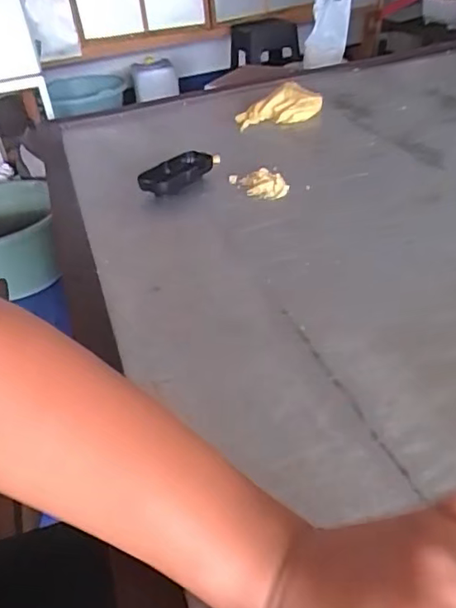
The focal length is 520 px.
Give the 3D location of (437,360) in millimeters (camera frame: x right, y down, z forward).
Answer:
(167, 45, 414)

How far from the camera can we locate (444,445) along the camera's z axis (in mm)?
349

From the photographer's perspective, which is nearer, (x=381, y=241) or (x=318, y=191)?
(x=381, y=241)

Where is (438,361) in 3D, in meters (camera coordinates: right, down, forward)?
(0.167, 0.046, 0.413)

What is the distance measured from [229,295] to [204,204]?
0.757 feet

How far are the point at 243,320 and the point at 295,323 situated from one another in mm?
50

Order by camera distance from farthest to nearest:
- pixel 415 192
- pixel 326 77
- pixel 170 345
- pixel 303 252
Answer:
1. pixel 326 77
2. pixel 415 192
3. pixel 303 252
4. pixel 170 345

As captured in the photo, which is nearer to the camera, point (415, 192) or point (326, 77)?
point (415, 192)

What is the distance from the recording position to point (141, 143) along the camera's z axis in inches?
37.76

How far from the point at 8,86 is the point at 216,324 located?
237.1cm

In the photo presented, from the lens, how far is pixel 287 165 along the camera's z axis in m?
0.790

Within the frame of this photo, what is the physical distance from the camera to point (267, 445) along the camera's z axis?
36.0cm

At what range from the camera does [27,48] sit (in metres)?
2.291

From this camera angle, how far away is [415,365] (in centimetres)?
41.0

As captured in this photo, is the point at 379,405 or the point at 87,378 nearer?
the point at 87,378

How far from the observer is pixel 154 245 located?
0.608 meters

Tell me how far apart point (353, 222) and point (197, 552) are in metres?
0.428

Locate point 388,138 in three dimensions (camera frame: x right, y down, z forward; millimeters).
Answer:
(235, -242, 778)

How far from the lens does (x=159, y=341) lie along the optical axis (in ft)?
1.549

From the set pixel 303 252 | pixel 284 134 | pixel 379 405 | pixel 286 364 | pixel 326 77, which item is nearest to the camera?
pixel 379 405

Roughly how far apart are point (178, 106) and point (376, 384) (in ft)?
2.508

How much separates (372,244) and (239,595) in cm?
41.1

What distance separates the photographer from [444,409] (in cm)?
37.4
